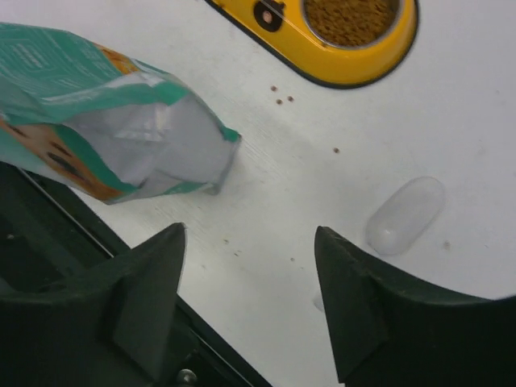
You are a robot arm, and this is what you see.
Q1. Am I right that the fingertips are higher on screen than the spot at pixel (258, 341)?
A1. Yes.

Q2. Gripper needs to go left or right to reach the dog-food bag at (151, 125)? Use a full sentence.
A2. To line up with the dog-food bag at (151, 125), the gripper must shift left.

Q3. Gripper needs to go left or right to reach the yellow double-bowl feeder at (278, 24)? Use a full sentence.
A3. To line up with the yellow double-bowl feeder at (278, 24), the gripper must shift right.

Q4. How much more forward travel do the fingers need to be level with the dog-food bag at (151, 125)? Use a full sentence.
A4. Moving straight along its axis, the tool tip reaches the level of the dog-food bag at (151, 125) after 9 cm.

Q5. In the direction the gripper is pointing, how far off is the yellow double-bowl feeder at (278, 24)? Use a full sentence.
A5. The approach depth from the fingertips to the yellow double-bowl feeder at (278, 24) is about 38 cm.

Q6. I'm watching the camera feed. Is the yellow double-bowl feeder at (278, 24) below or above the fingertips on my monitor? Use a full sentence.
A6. The yellow double-bowl feeder at (278, 24) appears above the fingertips in the 2D image.

